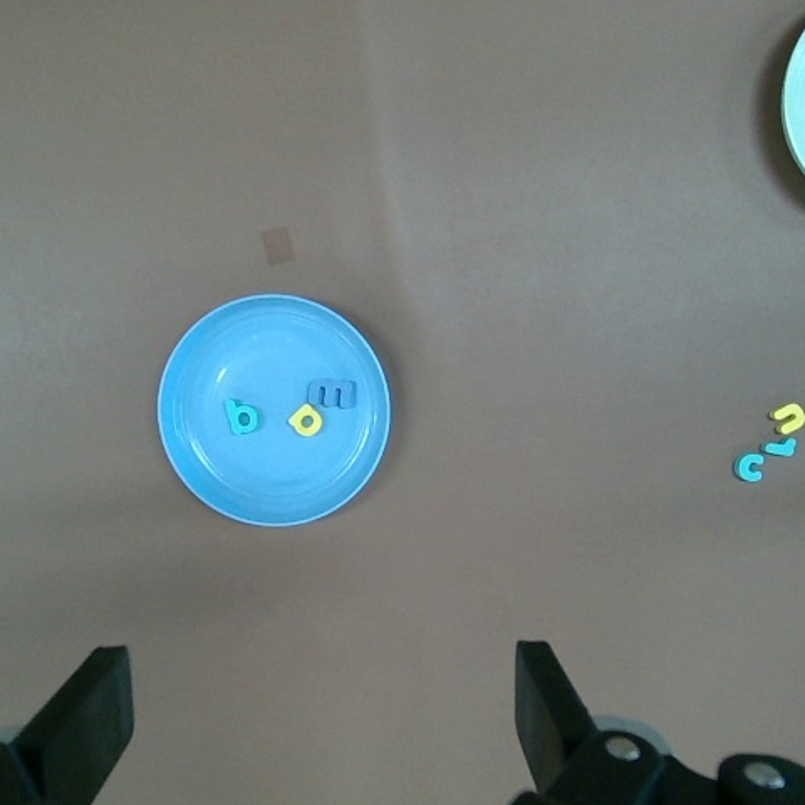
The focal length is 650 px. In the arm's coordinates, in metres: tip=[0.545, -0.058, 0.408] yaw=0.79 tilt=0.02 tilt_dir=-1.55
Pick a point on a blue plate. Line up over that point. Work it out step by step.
Blue plate: pixel (259, 359)
Where the gripper would land: (363, 432)
Offset right in the image ≈ -0.091 m
Offset up in the image ≈ 0.065 m
Image right, in the arm's axes = (cos(yaw), sin(yaw)) = (cos(0.79), sin(0.79)) = (0.704, 0.710)
Image up, in the arm's axes = (-sin(yaw), cos(yaw)) = (-0.710, 0.704)
Move = offset right * image right + offset up * image up = -0.091 * (0.704, 0.710) + 0.065 * (-0.710, 0.704) = (-0.110, -0.019) m
Target = tip + move = (0.545, -0.058) + (-0.110, -0.019) = (0.435, -0.077) m
Length of the move = sqrt((-0.110)^2 + (-0.019)^2) = 0.112 m
Already lined up (within 0.02 m)? 0.112 >= 0.02, so no
